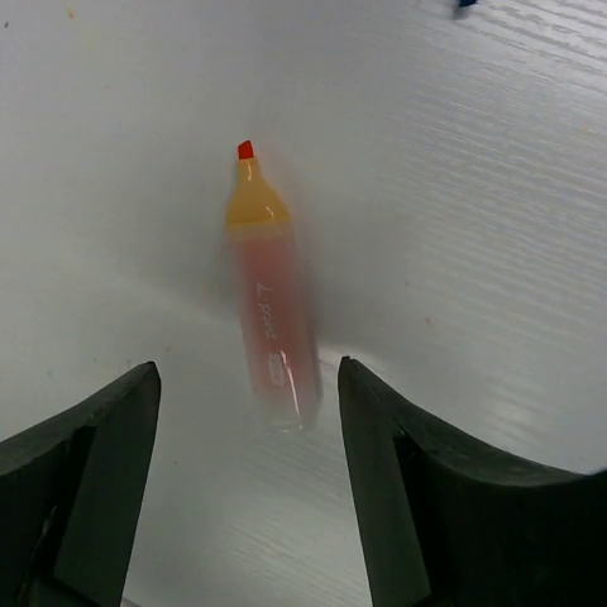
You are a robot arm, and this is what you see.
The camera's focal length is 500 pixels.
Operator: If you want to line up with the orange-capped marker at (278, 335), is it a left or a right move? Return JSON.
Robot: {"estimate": "right"}
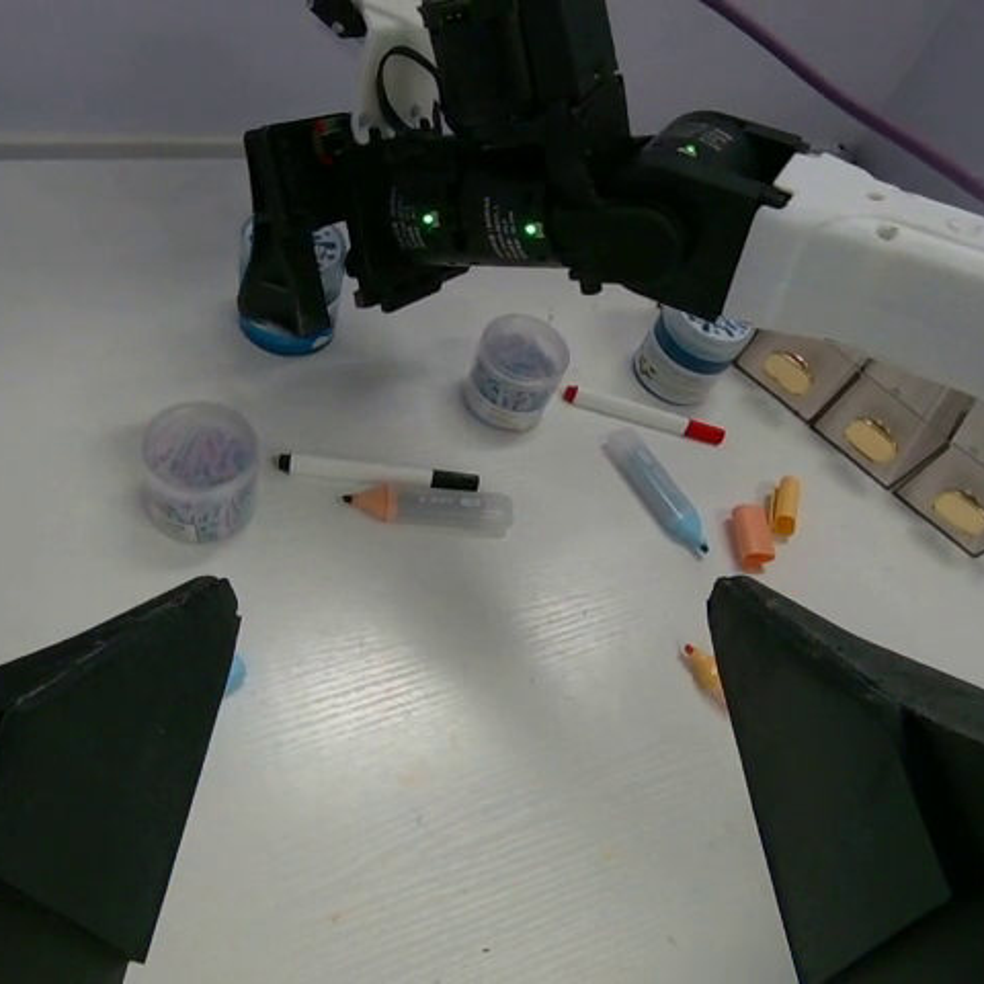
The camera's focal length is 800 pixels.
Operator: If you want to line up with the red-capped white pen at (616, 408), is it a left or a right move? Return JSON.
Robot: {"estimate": "right"}
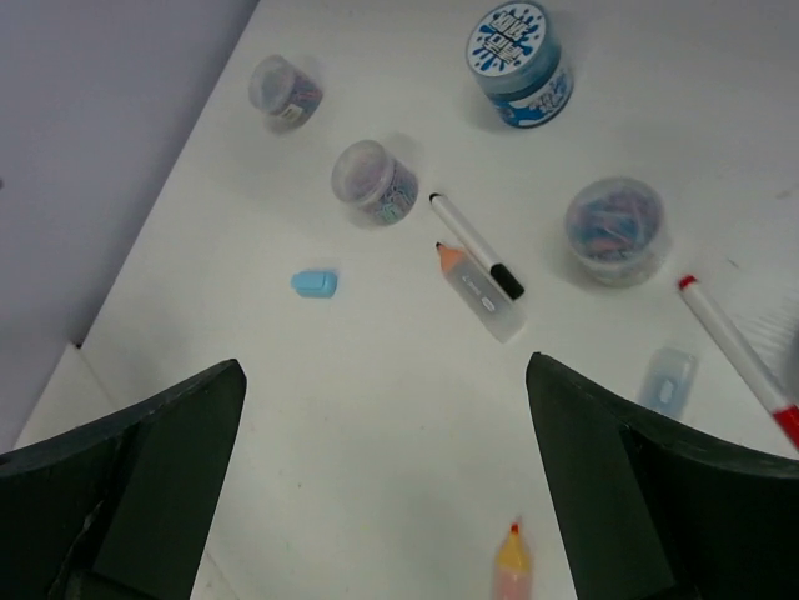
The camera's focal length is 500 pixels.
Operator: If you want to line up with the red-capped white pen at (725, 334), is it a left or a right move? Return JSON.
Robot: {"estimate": "right"}
